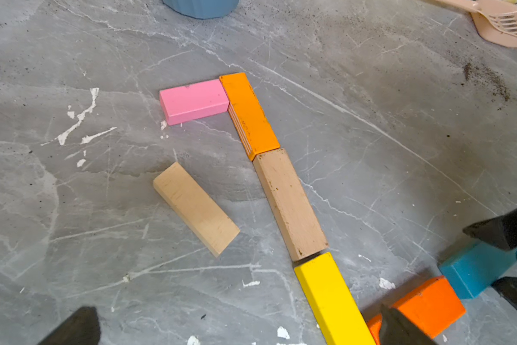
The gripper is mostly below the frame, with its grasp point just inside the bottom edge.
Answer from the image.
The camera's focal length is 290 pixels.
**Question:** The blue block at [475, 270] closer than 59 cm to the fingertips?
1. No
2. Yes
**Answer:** 2.

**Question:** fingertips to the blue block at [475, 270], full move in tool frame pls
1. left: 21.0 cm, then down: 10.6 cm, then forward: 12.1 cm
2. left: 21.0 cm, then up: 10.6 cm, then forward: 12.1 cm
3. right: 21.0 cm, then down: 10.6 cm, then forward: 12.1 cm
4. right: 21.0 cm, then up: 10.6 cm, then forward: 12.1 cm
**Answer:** 3.

